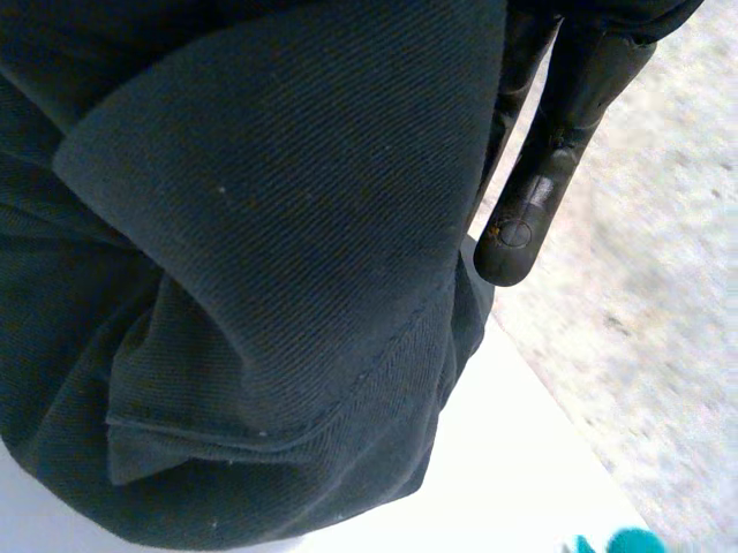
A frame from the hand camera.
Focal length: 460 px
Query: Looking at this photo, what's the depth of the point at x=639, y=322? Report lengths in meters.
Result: 0.494 m.
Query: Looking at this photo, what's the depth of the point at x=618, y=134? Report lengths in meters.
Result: 0.488 m.
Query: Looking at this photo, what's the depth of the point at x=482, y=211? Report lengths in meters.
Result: 0.552 m.
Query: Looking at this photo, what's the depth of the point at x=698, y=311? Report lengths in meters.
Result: 0.471 m.
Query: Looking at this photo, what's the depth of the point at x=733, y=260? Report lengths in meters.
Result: 0.455 m.
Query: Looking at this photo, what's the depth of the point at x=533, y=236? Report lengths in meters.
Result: 0.118 m.
